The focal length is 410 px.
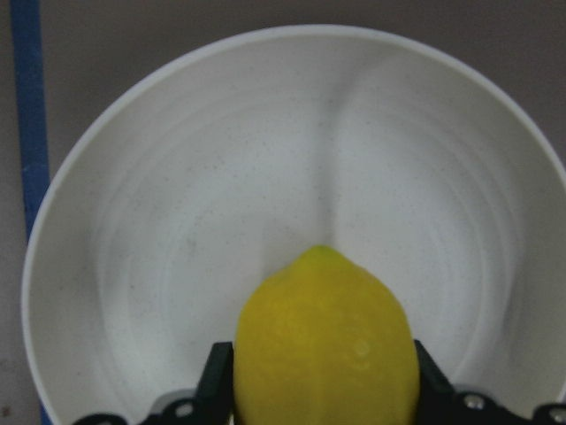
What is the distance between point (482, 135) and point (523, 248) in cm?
4.8

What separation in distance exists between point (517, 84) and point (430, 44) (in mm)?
37

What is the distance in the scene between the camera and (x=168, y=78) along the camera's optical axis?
124mm

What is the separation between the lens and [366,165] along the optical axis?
0.509ft

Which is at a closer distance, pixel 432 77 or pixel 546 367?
pixel 432 77

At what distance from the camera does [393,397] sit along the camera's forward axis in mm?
118

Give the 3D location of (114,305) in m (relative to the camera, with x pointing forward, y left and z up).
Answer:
(0.159, 0.066, -0.036)

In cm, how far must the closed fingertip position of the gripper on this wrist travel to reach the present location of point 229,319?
3.7

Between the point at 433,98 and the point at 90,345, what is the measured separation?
0.154 metres

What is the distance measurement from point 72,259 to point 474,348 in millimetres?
161

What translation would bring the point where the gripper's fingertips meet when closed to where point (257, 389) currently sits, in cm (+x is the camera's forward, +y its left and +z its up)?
(-3.9, 2.0, 0.6)

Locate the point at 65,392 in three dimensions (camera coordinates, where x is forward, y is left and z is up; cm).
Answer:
(14.8, 7.9, -6.5)

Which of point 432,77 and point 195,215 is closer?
point 432,77

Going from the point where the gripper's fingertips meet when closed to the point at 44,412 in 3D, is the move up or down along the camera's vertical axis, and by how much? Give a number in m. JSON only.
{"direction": "down", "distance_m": 0.027}

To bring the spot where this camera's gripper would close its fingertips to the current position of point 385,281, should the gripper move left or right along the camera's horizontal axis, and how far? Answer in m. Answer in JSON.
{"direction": "right", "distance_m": 0.029}

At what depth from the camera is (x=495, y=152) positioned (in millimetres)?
146

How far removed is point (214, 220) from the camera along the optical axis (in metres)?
0.156

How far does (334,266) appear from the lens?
0.479ft

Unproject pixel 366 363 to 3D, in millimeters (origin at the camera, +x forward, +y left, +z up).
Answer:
(117, -23, -43)

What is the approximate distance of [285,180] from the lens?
0.155m

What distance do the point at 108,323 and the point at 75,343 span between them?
0.013 meters

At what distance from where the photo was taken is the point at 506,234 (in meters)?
0.157

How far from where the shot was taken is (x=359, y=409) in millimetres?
115
